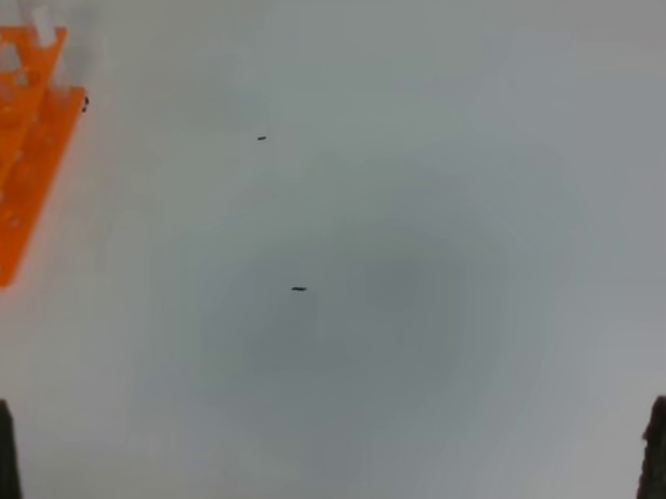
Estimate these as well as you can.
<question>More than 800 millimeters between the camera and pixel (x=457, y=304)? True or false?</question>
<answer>false</answer>
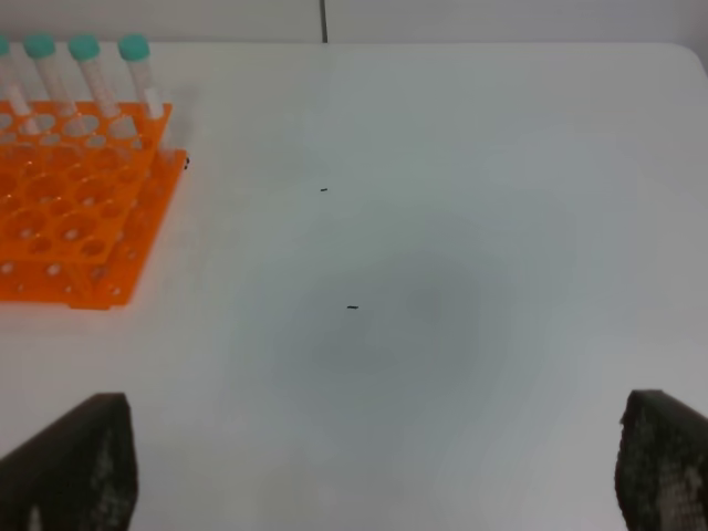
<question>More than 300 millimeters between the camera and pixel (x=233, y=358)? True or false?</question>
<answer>true</answer>
